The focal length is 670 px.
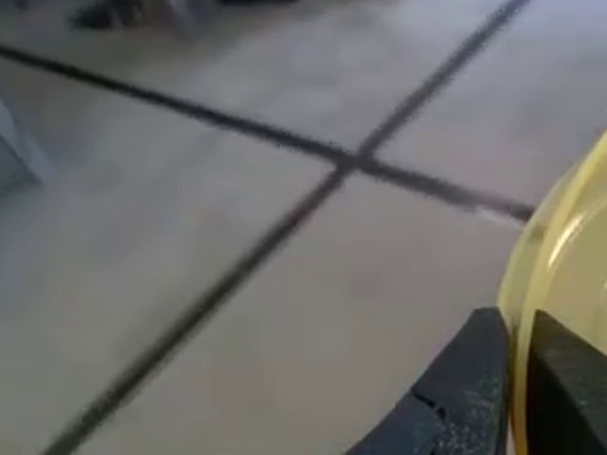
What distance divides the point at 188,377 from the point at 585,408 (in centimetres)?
177.6

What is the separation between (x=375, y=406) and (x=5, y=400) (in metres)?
1.104

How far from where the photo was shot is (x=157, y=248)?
2.252 metres

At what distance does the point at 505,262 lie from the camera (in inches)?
63.47

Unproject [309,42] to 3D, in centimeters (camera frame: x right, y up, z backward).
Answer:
(3.7, 79.7, -292.5)

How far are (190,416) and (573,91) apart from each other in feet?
4.764

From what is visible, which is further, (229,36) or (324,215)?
(229,36)

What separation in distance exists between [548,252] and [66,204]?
8.953ft

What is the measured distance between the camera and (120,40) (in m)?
3.760

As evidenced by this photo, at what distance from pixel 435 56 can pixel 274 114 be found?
64.1 cm

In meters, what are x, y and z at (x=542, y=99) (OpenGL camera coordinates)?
(0.758, 0.410, -2.027)

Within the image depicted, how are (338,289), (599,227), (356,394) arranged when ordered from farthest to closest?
(338,289)
(356,394)
(599,227)

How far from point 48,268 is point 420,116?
1329 millimetres

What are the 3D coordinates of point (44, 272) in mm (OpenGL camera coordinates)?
(-828, -149, -2418)

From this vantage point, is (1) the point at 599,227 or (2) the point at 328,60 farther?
(2) the point at 328,60

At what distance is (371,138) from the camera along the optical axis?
87.89 inches

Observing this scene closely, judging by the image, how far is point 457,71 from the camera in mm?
2348

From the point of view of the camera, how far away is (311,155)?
230.2 centimetres

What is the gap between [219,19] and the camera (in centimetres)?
348.8

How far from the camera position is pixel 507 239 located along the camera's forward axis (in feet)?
5.464

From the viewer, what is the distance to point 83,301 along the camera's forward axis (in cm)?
221.1

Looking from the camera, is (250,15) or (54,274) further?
(250,15)

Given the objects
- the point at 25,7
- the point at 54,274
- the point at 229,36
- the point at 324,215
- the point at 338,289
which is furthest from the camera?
the point at 25,7
